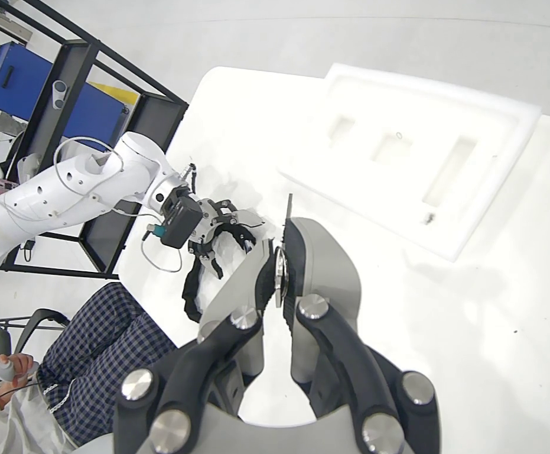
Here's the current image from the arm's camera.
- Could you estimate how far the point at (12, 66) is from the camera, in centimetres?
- About 149.1 centimeters
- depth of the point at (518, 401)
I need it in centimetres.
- About 28.1 centimeters
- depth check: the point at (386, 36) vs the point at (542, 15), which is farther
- The point at (386, 36)
